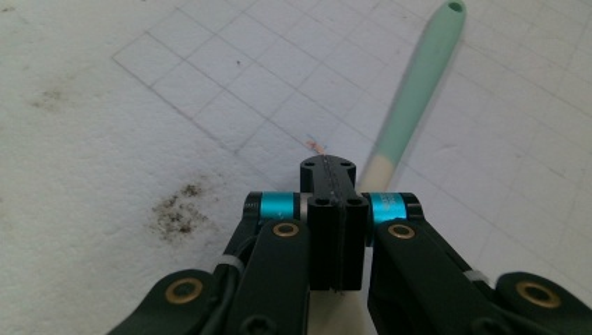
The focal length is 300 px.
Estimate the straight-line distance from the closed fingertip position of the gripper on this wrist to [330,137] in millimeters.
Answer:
22

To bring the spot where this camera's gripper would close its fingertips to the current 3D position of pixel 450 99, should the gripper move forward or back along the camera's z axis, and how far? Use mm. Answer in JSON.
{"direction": "forward", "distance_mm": 24}

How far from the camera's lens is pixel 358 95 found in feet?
0.435

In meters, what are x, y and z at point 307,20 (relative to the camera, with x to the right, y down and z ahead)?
(0.006, -0.071, 0.148)

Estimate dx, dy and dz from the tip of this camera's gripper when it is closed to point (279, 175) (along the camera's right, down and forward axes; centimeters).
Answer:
(-1.6, -0.3, 0.3)

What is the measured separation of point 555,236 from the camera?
4.54 inches

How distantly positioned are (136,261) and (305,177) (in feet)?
0.205

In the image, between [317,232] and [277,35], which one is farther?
[277,35]

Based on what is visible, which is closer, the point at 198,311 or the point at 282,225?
the point at 198,311

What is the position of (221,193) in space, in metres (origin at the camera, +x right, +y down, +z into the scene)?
(-0.027, 0.010, 0.111)

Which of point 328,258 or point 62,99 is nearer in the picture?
point 328,258

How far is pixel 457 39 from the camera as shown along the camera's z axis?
5.95 inches

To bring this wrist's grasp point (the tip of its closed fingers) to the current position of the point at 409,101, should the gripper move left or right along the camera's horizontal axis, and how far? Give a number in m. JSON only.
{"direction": "right", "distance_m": 0.040}

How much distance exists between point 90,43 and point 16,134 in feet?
0.158

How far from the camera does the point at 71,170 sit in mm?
109

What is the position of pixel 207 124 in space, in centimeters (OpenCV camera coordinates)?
(-3.5, -1.6, 12.1)

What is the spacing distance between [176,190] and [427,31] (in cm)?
14.1

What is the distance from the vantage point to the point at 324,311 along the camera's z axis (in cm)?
9.8

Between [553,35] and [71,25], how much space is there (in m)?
0.238

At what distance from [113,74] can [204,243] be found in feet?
0.270

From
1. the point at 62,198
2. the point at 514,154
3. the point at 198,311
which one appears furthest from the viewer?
the point at 514,154

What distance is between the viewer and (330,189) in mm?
80

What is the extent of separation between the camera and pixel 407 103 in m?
0.133

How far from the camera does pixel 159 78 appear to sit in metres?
0.127

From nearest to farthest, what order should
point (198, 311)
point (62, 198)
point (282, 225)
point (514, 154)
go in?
point (198, 311)
point (282, 225)
point (62, 198)
point (514, 154)

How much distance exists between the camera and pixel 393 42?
0.147 meters

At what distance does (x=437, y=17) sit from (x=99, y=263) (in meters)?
0.185
